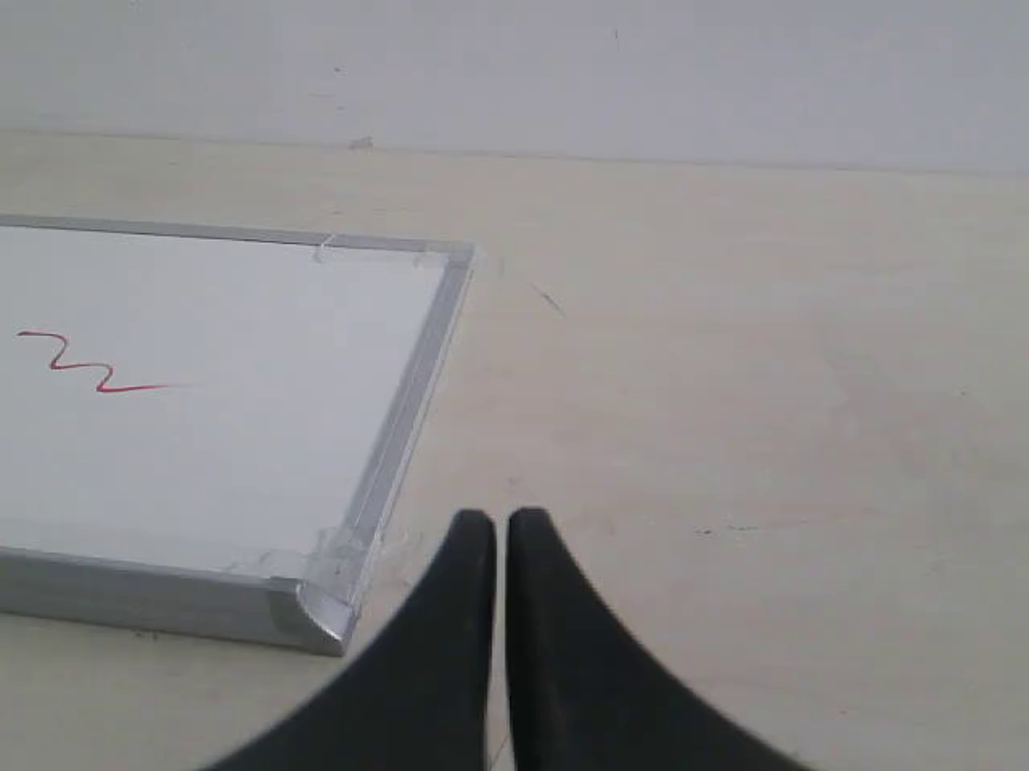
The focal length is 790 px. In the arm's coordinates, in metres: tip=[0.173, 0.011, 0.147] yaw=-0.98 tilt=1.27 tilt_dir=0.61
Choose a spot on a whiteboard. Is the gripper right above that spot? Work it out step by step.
Whiteboard: at (241, 402)
Spot straight below the gripper: below the picture
Offset right in the picture: about -0.141 m
Offset up in the picture: about 0.234 m
Picture right, in the arm's axes = (cos(yaw), sin(yaw)) = (cos(-0.98), sin(-0.98)) = (0.557, -0.830)
Picture up, in the arm's axes = (-sin(yaw), cos(yaw)) = (0.830, 0.557)
Move = offset right * picture right + offset up * picture up = -0.141 * (0.557, -0.830) + 0.234 * (0.830, 0.557) = (0.116, 0.247) m
Target = tip + move = (0.173, 0.011) + (0.116, 0.247) = (0.289, 0.258) m
Length of the move = sqrt(0.116^2 + 0.247^2) = 0.273 m
Lined up (within 0.02 m)? 0.273 >= 0.02, so no
